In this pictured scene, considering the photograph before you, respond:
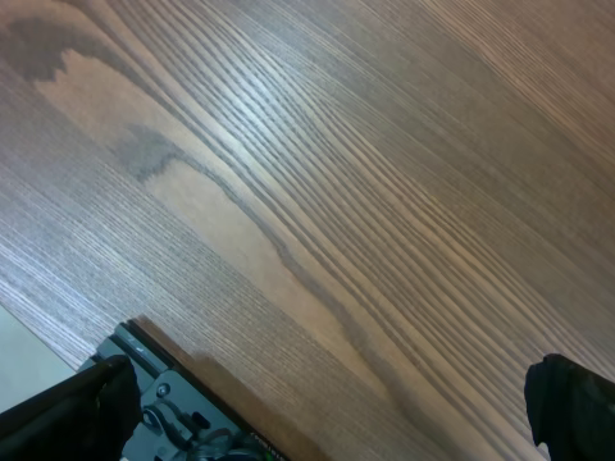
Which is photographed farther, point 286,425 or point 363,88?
point 363,88

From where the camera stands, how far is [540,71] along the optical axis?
34.6cm

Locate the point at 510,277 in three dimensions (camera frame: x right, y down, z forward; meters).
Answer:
(0.169, 0.039, 0.332)

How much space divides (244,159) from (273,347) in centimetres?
15.5

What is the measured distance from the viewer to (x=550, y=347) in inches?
12.83

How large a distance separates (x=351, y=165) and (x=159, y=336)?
20.7 cm

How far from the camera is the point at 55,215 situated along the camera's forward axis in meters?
0.351

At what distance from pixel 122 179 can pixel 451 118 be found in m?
0.279

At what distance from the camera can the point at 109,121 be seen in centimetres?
35.7

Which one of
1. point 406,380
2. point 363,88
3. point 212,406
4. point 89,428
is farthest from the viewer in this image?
point 363,88

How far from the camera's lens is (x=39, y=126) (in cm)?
35.8

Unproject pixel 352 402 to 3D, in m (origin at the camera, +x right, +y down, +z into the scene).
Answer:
(0.037, 0.137, 0.329)

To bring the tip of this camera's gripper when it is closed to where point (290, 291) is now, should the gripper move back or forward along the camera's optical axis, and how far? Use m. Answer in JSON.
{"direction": "forward", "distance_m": 0.244}

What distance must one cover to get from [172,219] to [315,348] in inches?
6.16

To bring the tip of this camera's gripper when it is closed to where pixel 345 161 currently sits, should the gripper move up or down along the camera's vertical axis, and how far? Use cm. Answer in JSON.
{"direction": "up", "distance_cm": 9.1}

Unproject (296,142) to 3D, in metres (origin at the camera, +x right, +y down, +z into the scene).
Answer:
(-0.008, -0.073, 0.349)

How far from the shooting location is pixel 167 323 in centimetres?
34.0

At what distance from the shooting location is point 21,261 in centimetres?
34.9

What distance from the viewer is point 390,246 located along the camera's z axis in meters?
0.338

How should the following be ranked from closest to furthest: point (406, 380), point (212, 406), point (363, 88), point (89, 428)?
point (89, 428) < point (212, 406) < point (406, 380) < point (363, 88)

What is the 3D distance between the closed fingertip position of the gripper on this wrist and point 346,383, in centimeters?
25.3

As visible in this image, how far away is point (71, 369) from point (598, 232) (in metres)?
0.447

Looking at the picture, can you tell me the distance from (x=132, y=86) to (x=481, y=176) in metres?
0.302

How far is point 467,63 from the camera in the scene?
350 millimetres

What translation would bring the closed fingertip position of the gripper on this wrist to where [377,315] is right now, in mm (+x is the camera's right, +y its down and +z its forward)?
(50, 35, 239)

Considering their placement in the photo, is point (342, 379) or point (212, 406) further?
point (342, 379)

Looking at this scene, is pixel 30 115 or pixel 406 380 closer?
pixel 406 380
